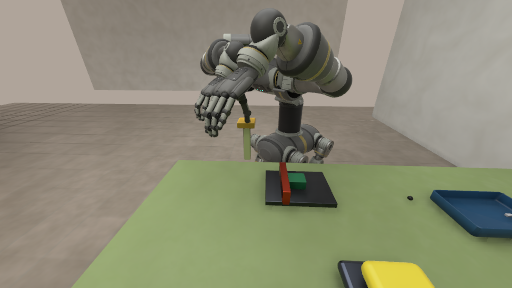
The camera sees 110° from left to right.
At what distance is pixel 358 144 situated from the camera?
2.459 meters

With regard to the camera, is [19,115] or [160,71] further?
[160,71]

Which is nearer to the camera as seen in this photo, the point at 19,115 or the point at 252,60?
the point at 252,60

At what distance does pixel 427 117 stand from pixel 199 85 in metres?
5.772

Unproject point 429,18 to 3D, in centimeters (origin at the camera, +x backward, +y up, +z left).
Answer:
(-234.4, 161.0, -222.6)

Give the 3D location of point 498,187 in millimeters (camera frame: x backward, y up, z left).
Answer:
(-528, -126, -700)

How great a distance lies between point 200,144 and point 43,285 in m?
1.718

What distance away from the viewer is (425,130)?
2.367 m

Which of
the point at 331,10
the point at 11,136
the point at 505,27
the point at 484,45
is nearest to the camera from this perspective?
the point at 505,27

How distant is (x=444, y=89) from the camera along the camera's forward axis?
6.979 ft

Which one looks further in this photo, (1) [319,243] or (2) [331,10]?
(2) [331,10]

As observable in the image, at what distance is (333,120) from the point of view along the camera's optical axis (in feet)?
11.023

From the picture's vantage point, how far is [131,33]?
5.525 m

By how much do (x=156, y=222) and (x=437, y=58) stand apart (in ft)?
10.719

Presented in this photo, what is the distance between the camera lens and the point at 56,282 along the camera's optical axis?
0.971 metres

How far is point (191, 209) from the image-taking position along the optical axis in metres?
0.455

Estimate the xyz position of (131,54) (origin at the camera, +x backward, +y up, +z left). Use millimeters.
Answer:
(-5783, 2832, 3940)

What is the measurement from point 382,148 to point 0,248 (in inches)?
137.68

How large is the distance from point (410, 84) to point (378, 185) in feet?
9.738

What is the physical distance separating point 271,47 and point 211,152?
2.032m

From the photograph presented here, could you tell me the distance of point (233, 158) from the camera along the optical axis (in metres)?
2.132

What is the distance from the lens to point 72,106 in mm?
4310

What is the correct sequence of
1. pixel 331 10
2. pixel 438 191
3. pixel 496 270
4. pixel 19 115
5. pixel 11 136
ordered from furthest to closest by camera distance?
1. pixel 331 10
2. pixel 19 115
3. pixel 11 136
4. pixel 438 191
5. pixel 496 270
